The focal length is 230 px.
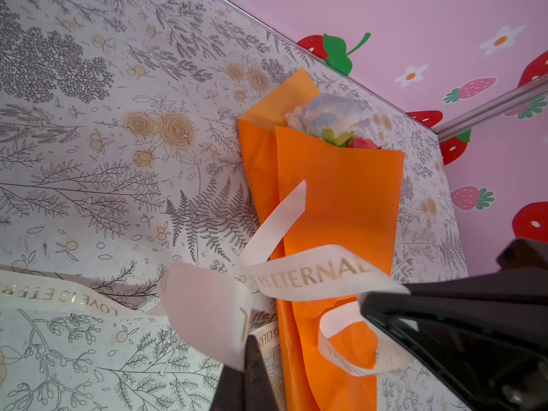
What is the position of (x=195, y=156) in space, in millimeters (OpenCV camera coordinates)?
(-100, -57, 277)

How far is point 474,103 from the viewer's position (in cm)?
70.5

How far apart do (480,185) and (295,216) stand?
694 millimetres

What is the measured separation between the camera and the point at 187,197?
0.849ft

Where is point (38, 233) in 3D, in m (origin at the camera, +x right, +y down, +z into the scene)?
(-0.204, 0.022, 0.172)

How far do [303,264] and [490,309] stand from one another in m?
0.08

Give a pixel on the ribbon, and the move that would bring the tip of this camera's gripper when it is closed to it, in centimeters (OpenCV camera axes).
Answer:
(310, 274), offset (3.3, -1.8, 4.1)

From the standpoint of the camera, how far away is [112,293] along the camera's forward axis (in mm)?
193

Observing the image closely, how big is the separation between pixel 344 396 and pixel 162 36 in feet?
1.51

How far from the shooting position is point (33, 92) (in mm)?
195

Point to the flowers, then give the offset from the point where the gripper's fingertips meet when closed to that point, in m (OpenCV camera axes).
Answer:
(330,117), offset (0.084, -0.160, 0.224)

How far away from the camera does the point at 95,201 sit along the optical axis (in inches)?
7.99

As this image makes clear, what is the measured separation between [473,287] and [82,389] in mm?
278

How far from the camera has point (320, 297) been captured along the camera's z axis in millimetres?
130

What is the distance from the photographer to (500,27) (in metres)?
0.52

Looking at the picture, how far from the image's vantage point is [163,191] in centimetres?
24.4

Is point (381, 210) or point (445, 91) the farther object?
point (445, 91)

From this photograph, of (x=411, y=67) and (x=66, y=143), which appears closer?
(x=66, y=143)

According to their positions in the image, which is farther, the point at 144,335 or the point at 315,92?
the point at 315,92
